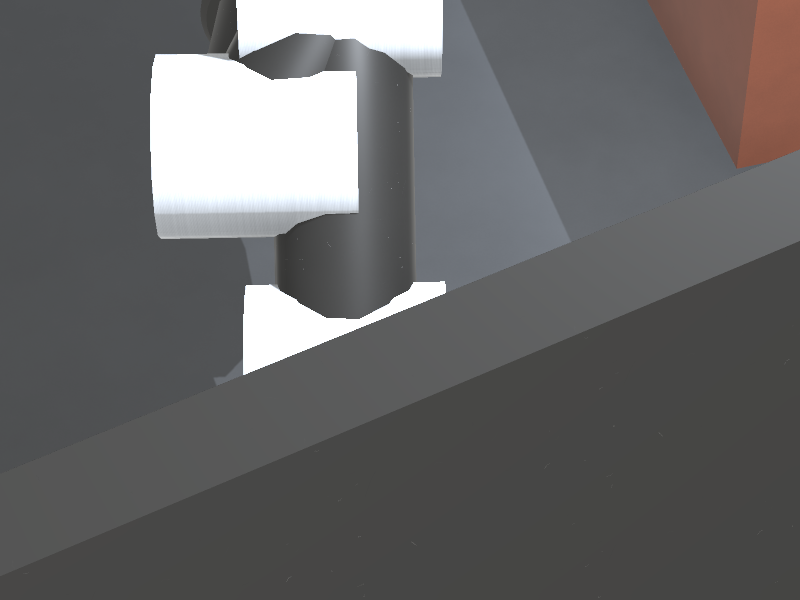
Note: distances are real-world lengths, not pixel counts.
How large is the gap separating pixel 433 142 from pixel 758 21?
188 mm

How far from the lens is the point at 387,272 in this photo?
100.3 cm

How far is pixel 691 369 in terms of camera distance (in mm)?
485

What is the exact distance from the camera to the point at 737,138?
4.341 feet

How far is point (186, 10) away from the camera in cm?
142.1

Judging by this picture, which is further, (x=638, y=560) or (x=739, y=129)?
(x=739, y=129)

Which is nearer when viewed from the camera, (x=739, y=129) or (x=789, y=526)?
(x=789, y=526)

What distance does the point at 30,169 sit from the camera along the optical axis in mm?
1337

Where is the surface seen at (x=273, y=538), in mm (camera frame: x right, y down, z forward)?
(-22, 42, 455)

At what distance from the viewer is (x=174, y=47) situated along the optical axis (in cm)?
140.0

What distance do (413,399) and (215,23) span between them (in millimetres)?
619

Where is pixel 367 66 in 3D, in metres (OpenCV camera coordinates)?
(-0.013, -0.090, 0.998)

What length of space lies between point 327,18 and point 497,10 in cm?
44.0

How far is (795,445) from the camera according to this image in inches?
20.60

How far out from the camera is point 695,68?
1.366m

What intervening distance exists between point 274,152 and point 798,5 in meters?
0.378

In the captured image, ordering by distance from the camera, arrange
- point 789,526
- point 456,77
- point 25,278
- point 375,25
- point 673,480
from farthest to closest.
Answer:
point 456,77
point 25,278
point 375,25
point 789,526
point 673,480

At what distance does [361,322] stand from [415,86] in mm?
401

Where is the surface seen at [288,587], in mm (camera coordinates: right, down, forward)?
(-20, 52, 467)

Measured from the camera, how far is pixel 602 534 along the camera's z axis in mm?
509

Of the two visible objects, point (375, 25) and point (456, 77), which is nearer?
point (375, 25)

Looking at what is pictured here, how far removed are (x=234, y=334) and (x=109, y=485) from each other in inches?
32.38

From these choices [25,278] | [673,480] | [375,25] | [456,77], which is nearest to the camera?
[673,480]
